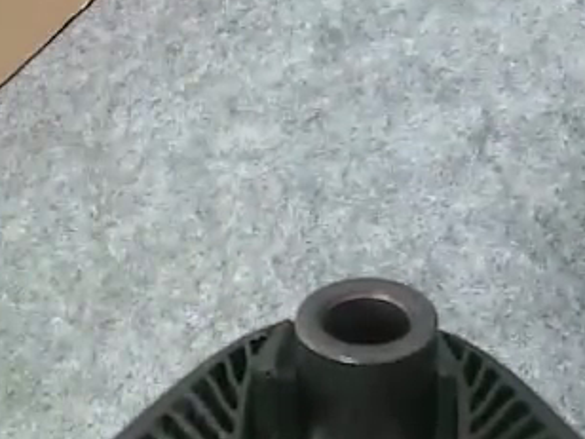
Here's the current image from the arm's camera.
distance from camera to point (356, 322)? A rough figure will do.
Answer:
13cm
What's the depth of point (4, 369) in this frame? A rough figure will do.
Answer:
29cm
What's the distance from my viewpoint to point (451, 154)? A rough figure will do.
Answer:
25cm
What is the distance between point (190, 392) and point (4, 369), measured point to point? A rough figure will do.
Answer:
20cm
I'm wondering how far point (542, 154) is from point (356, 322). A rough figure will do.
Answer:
13cm
